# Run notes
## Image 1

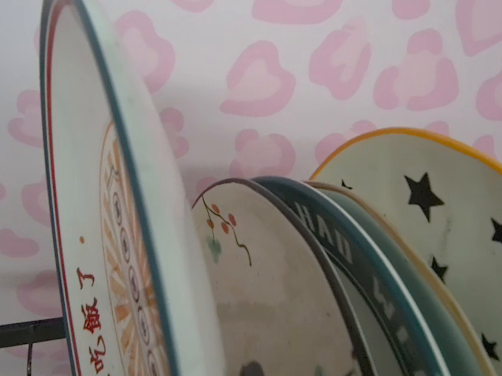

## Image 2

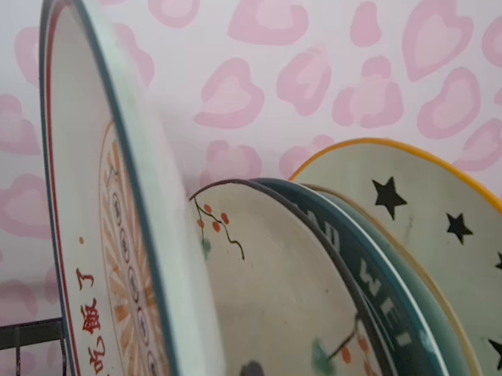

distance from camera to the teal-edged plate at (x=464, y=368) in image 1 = 11.7 cm
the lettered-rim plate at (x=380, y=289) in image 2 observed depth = 15.3 cm
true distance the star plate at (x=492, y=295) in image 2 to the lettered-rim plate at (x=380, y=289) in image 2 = 6.8 cm
